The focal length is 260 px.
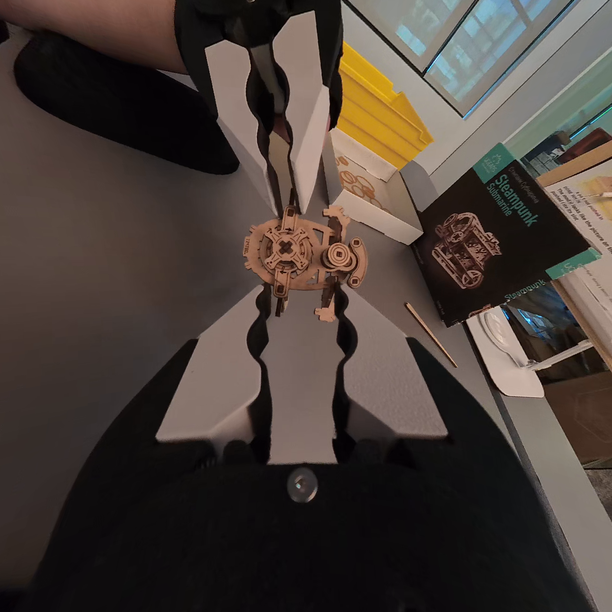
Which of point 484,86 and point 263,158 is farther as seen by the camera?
point 484,86

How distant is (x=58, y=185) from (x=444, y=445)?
273mm

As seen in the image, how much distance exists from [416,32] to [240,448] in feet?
10.820

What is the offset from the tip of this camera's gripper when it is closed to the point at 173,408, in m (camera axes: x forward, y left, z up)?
(-0.084, 0.034, -0.041)

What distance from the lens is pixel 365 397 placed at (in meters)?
0.072

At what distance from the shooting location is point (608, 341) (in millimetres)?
272

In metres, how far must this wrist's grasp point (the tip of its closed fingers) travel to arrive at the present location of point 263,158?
0.071

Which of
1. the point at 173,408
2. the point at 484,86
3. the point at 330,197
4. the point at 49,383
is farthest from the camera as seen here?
the point at 484,86

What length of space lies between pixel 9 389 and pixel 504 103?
392.6 cm

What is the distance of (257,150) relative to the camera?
0.139 meters

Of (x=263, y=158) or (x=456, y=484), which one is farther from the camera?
(x=263, y=158)

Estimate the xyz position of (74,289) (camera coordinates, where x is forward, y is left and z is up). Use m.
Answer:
(0.160, 0.144, 0.010)

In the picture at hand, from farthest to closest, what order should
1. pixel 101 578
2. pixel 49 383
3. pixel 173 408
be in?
pixel 49 383
pixel 173 408
pixel 101 578

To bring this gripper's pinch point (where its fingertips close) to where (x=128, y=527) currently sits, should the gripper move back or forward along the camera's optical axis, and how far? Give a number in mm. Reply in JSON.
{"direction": "back", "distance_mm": 108}

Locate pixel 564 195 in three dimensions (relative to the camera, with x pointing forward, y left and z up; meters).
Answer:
(0.352, -0.354, 0.151)

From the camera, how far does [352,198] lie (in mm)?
357

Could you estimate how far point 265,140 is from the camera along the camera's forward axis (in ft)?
0.489

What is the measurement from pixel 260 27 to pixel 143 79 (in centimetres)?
19.2

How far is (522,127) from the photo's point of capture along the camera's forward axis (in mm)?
2470

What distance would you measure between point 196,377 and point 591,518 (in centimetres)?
54.3

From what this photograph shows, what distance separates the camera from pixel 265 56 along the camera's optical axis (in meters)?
0.160

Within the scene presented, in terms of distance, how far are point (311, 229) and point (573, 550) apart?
0.451 m

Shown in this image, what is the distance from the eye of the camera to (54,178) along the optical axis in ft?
0.611

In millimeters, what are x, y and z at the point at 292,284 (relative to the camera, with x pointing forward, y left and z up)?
(152, 8, 13)

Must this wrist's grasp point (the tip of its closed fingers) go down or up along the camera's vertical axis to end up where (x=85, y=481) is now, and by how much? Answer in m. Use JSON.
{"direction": "down", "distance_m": 0.050}

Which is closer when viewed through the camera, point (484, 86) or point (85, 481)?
point (85, 481)

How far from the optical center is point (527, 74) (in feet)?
8.042
